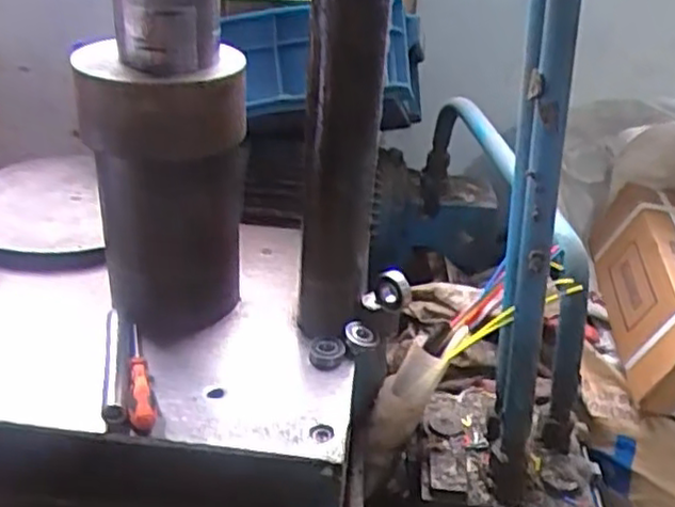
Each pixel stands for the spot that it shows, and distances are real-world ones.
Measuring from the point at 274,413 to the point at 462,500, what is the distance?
0.199 metres

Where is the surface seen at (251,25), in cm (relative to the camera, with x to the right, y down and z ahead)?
(-9.8, -25.8, 82.5)

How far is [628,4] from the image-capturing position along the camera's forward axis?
1077 millimetres

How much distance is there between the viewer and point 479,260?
113.7 cm

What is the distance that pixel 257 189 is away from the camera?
1050mm

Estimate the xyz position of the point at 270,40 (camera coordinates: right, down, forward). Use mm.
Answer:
(-76, -243, 828)

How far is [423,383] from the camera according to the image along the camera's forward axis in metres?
0.708

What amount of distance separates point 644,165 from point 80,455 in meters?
0.953

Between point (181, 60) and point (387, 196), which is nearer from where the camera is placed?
point (181, 60)

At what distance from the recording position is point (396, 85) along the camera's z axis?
0.865m

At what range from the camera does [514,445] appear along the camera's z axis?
66.1cm

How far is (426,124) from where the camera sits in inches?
64.46

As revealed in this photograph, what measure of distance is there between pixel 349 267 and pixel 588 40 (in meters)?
0.599

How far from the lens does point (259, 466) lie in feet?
1.930

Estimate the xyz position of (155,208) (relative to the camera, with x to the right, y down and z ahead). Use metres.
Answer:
(-0.165, -0.040, 0.656)

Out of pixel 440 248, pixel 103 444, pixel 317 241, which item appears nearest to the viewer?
pixel 103 444

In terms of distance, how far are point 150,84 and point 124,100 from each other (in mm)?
32

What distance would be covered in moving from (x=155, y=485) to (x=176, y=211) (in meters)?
0.237

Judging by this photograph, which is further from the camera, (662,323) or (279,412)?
(662,323)

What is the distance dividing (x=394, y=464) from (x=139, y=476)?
0.267 meters

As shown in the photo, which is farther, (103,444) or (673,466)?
(673,466)

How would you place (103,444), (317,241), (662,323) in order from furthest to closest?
(662,323) > (317,241) > (103,444)

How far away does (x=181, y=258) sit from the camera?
2.294 feet
